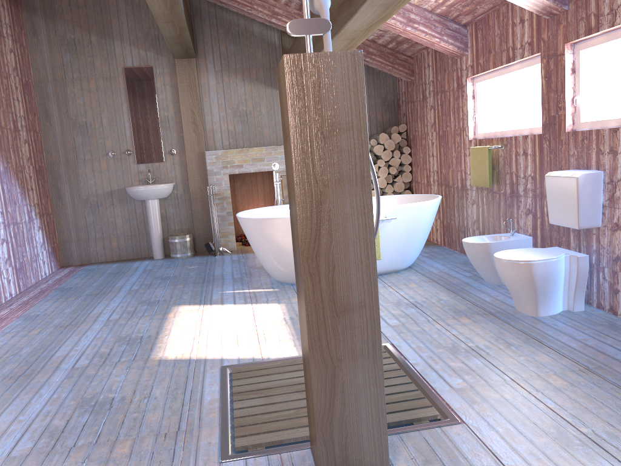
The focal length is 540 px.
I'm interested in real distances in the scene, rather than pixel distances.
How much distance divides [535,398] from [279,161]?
505 centimetres

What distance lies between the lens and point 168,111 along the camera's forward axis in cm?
686

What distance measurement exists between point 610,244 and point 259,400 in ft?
7.78

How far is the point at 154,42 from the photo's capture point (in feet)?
22.1

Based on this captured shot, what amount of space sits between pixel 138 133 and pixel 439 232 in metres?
3.92

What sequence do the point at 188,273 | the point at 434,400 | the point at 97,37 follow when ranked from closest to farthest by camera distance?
the point at 434,400 < the point at 188,273 < the point at 97,37

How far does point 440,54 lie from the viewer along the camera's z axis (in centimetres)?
569

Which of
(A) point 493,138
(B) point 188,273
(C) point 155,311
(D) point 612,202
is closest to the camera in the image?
(D) point 612,202

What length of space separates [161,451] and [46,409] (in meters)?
0.87

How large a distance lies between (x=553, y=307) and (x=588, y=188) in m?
0.79

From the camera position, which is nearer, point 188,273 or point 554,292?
point 554,292

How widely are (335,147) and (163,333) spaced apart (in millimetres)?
2525

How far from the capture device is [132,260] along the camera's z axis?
6.88 metres

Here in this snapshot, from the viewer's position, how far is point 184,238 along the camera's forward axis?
22.0 feet

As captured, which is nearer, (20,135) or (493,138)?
(493,138)

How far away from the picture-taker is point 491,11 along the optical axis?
14.8 feet

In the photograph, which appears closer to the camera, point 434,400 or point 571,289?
point 434,400

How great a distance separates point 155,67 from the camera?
6.76 m

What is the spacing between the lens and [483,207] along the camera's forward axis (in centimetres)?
505

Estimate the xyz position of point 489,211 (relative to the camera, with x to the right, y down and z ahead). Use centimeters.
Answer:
(164, -20, 495)

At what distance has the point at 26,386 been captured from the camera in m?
3.03

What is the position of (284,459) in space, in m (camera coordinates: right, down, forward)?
(-0.10, 0.88, 2.09)

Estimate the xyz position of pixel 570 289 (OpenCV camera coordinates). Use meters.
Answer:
(1.70, 0.37, 3.52)
